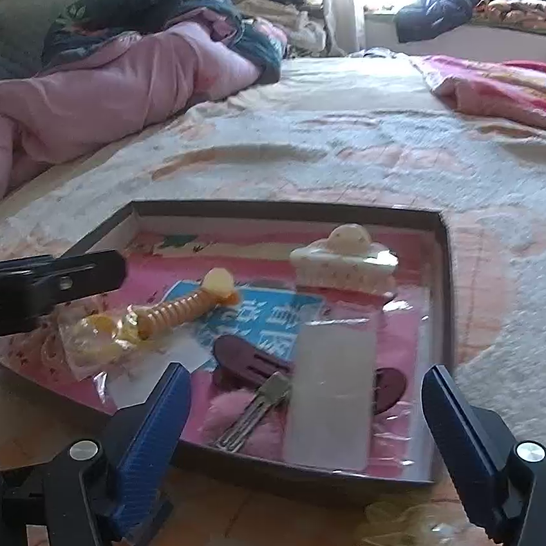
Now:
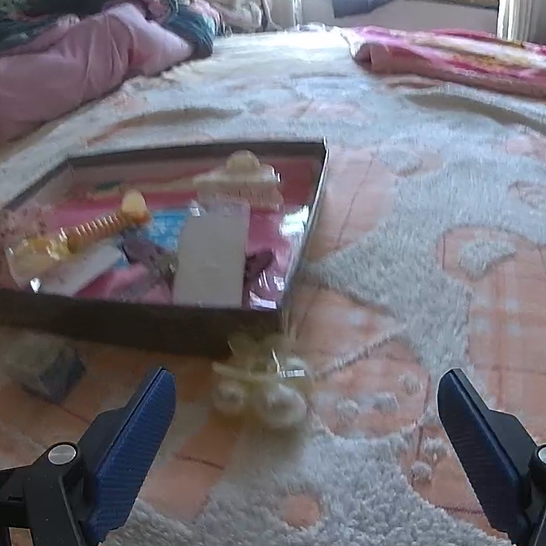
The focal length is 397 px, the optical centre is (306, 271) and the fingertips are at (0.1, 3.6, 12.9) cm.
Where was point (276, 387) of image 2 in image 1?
out of view
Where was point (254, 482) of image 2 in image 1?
out of view
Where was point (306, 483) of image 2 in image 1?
out of view
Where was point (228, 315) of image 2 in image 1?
[370, 484]
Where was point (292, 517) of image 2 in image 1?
out of view
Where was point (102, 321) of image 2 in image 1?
[196, 456]
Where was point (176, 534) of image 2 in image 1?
out of view
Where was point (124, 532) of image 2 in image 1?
out of view
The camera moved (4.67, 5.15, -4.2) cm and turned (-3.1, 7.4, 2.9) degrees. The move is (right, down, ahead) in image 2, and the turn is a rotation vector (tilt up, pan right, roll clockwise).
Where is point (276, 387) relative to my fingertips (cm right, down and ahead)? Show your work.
Match in image 1: out of view, so can't triangulate
Depth by eye: about 16.3 cm
Right of the camera = (x - centre x) * depth / focal length = (276 - 306) * 16.3 / 397 = -1.2 cm
Down from the camera = (y - centre y) * depth / focal length = (387 - 271) * 16.3 / 397 = 4.8 cm
Offset = (right, down, depth) - fingertips = (-1.2, 4.8, 16.3) - (0.1, 3.6, 12.9) = (-1.3, 1.2, 3.4) cm
Between the fingers? no
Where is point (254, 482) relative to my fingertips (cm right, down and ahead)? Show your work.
Match in image 1: out of view, so can't triangulate
Depth by eye: about 14.2 cm
Right of the camera: about -2.1 cm
Down from the camera: about 8.5 cm
Offset = (right, down, depth) - fingertips = (-2.1, 8.5, 14.2) - (0.1, 3.6, 12.9) = (-2.2, 4.9, 1.3) cm
Between the fingers? no
